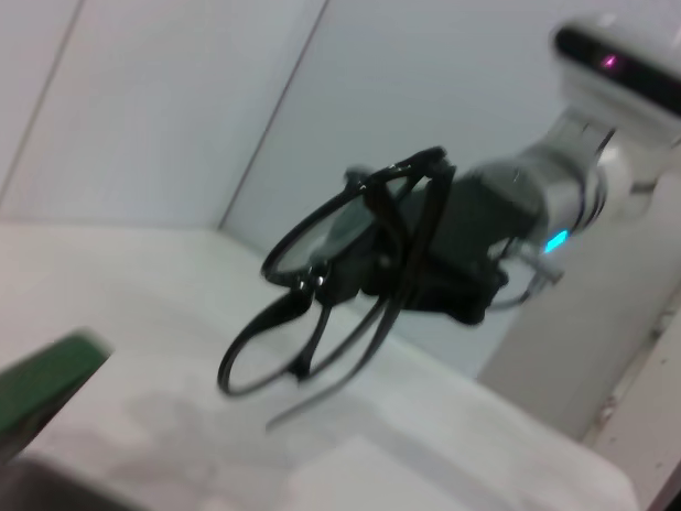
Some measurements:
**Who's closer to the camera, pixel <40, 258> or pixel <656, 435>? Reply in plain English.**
Of pixel <40, 258> and pixel <656, 435>, the shallower in depth is pixel <40, 258>.

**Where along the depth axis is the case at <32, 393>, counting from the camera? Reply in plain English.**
Along the camera's viewing axis, the case at <32, 393> is 21.1 centimeters out.

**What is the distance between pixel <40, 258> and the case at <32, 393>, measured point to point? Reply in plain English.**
As the crow flies, pixel <40, 258> to the case at <32, 393> is 34.0 centimeters.

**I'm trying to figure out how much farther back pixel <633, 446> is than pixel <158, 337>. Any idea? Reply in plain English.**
Relative to pixel <158, 337>, pixel <633, 446> is further back by 123.5 centimeters.

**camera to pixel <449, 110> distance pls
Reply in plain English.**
Looking through the camera, pixel <449, 110> is about 81.9 centimeters away.

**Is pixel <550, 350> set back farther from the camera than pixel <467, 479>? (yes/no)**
yes

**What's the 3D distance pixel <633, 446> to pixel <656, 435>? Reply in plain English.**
Between pixel <633, 446> and pixel <656, 435>, the distance is 6.2 centimeters.

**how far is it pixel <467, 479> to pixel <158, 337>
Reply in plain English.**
The direct distance between pixel <467, 479> and pixel <158, 337> works out to 26.3 centimeters.

